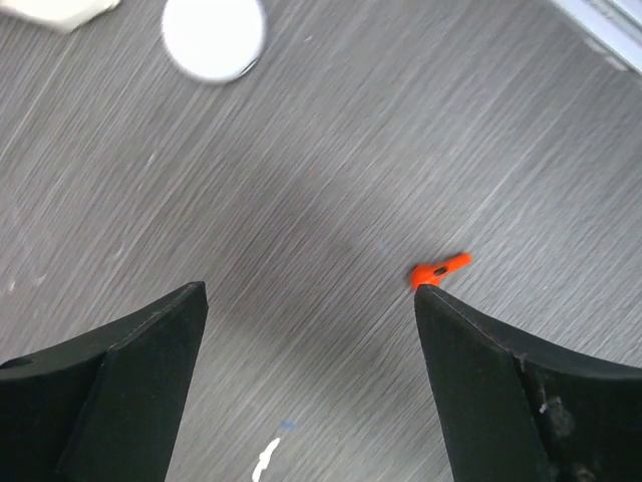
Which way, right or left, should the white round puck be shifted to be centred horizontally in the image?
right
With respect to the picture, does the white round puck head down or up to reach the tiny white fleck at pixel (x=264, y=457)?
down
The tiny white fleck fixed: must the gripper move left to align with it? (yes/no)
yes
